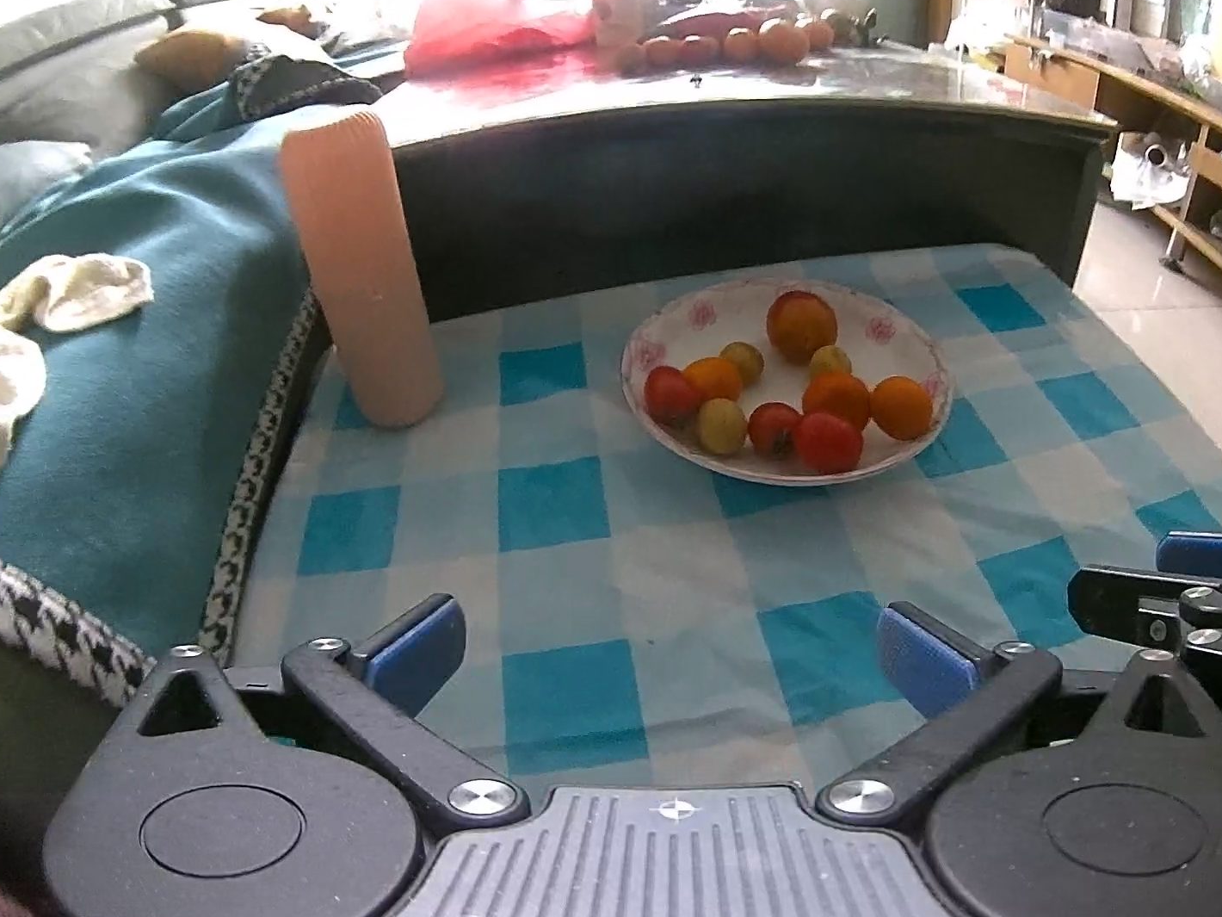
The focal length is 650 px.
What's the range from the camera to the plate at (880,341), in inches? 14.9 inches
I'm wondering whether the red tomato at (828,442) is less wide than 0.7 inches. no
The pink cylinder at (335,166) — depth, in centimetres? 25.3 centimetres
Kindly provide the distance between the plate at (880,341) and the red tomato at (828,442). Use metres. 0.119 metres
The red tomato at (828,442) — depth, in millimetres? 294 millimetres
